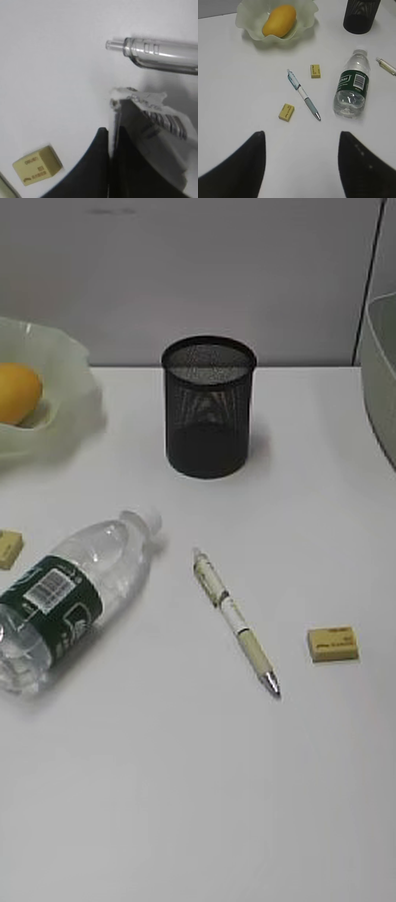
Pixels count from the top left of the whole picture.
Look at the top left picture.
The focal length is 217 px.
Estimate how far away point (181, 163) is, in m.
0.131
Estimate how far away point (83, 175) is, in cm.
7.5
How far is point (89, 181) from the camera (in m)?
0.071
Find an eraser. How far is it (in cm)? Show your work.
Pixel: (37, 165)
Opposite edges: (19, 176), (57, 156)
Size in pixels = sqrt((57 - 19)^2 + (176 - 156)^2) = 43 px
True size ≈ 3.4 cm
Distance from the camera = focal length * true size / size in pixels = 217 * 3.4 / 43 = 17.2 cm
